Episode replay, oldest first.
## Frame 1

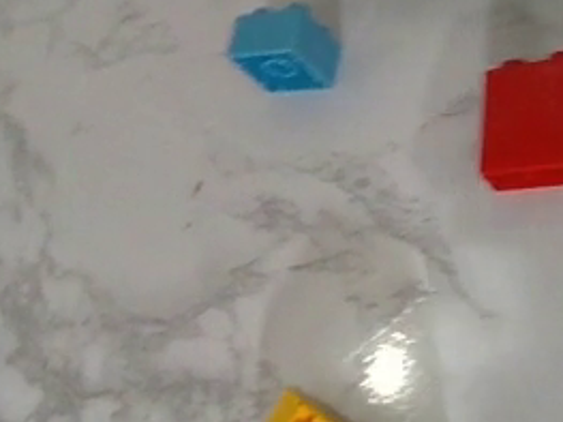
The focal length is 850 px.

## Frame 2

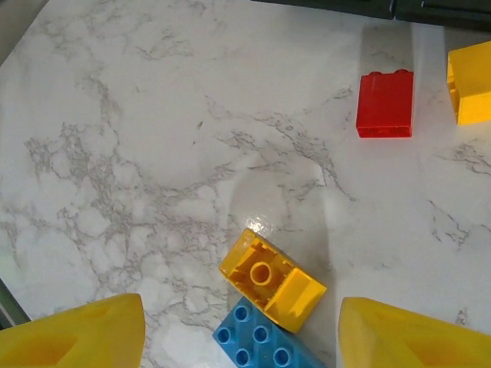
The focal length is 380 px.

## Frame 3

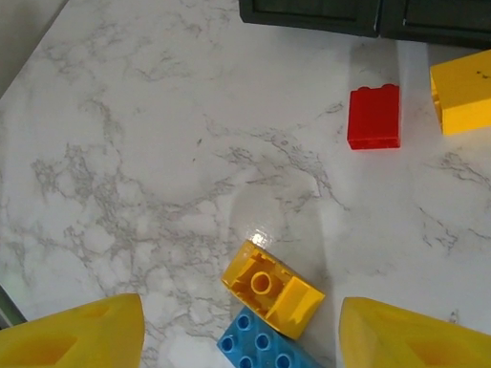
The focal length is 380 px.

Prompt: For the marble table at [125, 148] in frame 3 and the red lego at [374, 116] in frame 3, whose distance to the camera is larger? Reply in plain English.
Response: Ranking the marble table at [125, 148] in frame 3 and the red lego at [374, 116] in frame 3 by depth, the farther comes out as the marble table.

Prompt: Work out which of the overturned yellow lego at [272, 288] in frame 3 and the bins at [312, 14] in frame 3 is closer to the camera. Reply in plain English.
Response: The nearer to the camera, of the overturned yellow lego at [272, 288] in frame 3 and the bins at [312, 14] in frame 3, is the overturned yellow lego.

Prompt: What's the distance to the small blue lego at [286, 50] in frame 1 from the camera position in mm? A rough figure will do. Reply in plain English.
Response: In camera coordinates, the small blue lego at [286, 50] in frame 1 has a depth of 314 mm.

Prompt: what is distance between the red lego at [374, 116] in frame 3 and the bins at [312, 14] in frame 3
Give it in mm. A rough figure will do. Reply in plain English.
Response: The estimated distance from the bins at [312, 14] in frame 3 to the red lego at [374, 116] in frame 3 is 95 mm.

